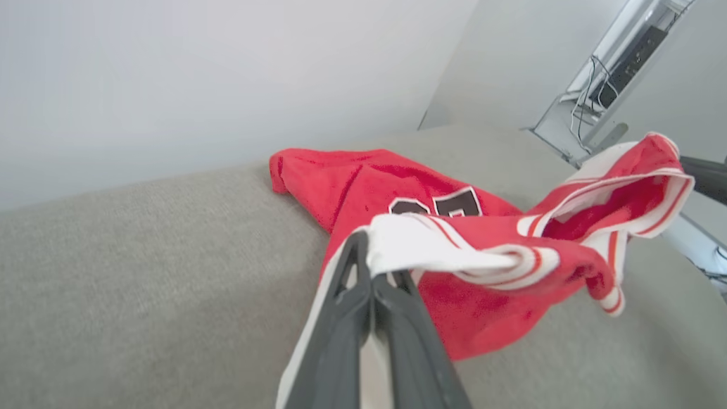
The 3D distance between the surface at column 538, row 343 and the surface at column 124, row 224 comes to 35.8 cm.
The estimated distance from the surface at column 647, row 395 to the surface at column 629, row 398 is 2.7 cm.
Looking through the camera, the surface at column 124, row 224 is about 27.9 cm away.
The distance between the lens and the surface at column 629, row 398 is 29.4 cm.
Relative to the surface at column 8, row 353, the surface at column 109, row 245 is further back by 6.6 cm.
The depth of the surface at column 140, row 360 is 21.3 cm.
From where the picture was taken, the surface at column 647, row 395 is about 30.4 cm away.
